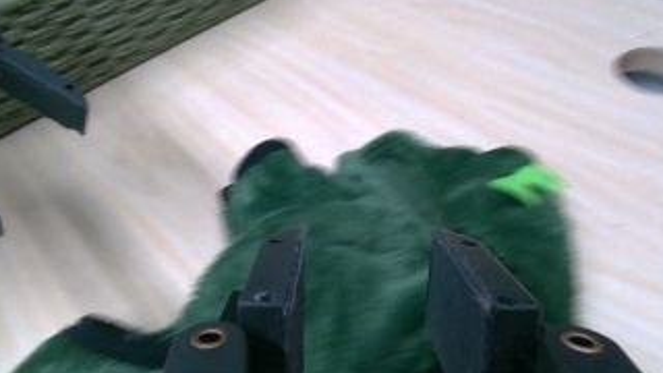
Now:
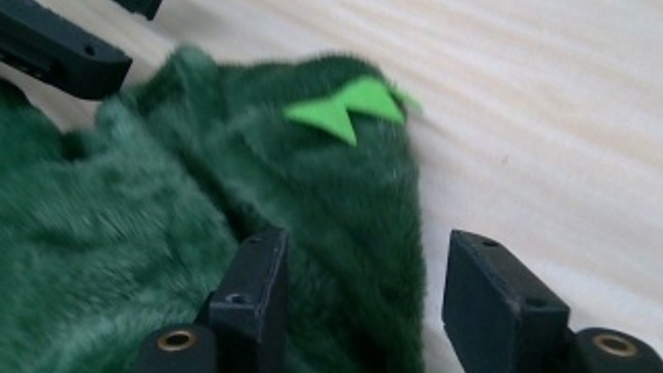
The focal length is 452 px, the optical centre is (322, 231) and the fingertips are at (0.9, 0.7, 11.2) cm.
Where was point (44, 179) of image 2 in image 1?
[336, 209]
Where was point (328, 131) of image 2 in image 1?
[515, 197]
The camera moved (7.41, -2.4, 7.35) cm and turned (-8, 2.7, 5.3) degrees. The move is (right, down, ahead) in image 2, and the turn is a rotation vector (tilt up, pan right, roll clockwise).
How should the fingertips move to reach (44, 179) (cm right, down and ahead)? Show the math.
Match in image 1: (336, 209)
Lens distortion: small
Corrected for the turn = (336, 209) rotated by (8, -2.7, -5.3) degrees = (310, 145)
Parallax in x = 310 − 44 = 266 px
Pixels from centre = 310 − 322 = -12 px
Depth = (focal length × move right − pixels from centre × move ahead) ÷ parallax = (452 × 7.41 − (-12) × 7.35) ÷ 266 = (3349.32 − (-88.2)) ÷ 266 = 3437.52 ÷ 266 = 12.9 cm
Right of the camera = (x − centre x) × depth ÷ focal length = (44 − 322) × 12.9 ÷ 452 = -7.9 cm
Down from the camera = (y − centre y) × depth ÷ focal length = (179 − 231) × 12.9 ÷ 452 = -1.5 cm
From the fingertips = (right, down, depth) − fingertips = (-7.9, -1.5, 12.9) − (0.9, 0.7, 11.2) = (-8.8, -2.2, 1.7) cm
Between the fingers? no
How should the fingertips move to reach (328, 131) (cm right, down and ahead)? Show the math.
Match in image 1: (515, 197)
Lens distortion: small
Corrected for the turn = (515, 197) rotated by (8, -2.7, -5.3) degrees = (488, 117)
Parallax in x = 488 − 328 = 160 px
Pixels from centre = 488 − 322 = 166 px
Depth = (focal length × move right − pixels from centre × move ahead) ÷ parallax = (452 × 7.41 − 166 × 7.35) ÷ 160 = (3349.32 − 1220.1) ÷ 160 = 2129.22 ÷ 160 = 13.3 cm
Right of the camera = (x − centre x) × depth ÷ focal length = (328 − 322) × 13.3 ÷ 452 = 0.2 cm
Down from the camera = (y − centre y) × depth ÷ focal length = (131 − 231) × 13.3 ÷ 452 = -2.9 cm
From the fingertips = (right, down, depth) − fingertips = (0.2, -2.9, 13.3) − (0.9, 0.7, 11.2) = (-0.7, -3.6, 2.1) cm
Between the fingers? no
